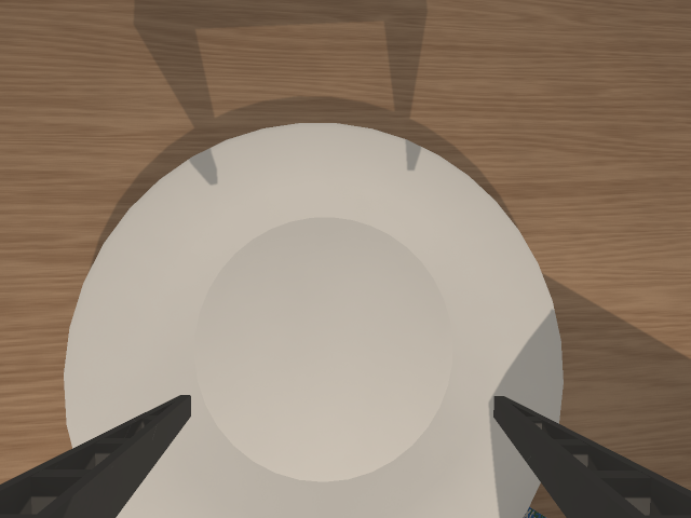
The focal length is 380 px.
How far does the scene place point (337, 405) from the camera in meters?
0.195

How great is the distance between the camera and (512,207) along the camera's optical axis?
24.2cm

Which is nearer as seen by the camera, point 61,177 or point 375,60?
point 61,177

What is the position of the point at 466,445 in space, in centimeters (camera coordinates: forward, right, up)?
(19.0, 6.2, -9.4)

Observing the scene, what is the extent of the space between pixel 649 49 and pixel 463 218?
232 mm

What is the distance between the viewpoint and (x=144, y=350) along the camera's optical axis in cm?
18.6

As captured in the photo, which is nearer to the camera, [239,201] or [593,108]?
[239,201]

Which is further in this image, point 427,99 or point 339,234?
point 427,99

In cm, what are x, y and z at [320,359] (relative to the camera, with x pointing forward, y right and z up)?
(20.0, -1.4, -5.4)

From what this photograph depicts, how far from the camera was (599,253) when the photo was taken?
9.43 inches

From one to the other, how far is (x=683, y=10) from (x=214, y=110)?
0.385 m

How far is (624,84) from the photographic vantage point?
280 millimetres

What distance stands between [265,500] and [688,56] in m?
0.428

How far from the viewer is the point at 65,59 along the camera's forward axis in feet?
0.781

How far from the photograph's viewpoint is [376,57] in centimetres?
26.4

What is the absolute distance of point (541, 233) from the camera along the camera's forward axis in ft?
0.784
